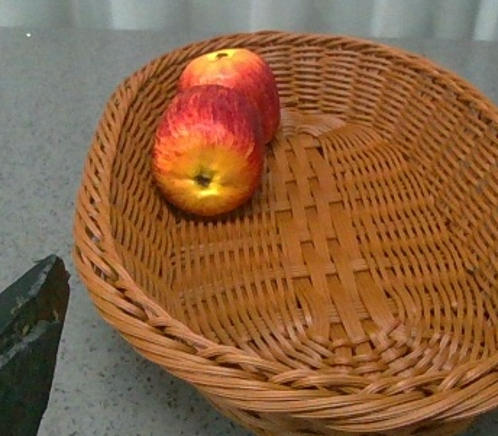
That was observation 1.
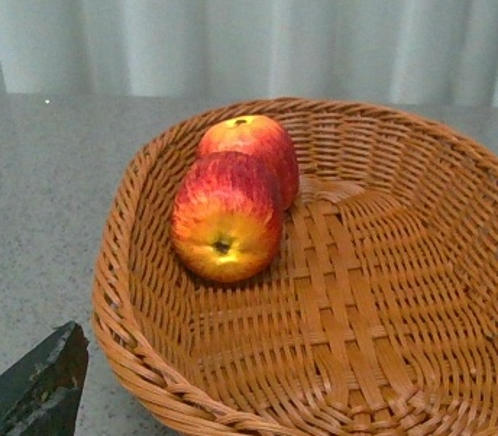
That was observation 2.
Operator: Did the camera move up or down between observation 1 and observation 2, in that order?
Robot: Up
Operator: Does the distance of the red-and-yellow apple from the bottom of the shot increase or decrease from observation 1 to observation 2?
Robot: Decrease
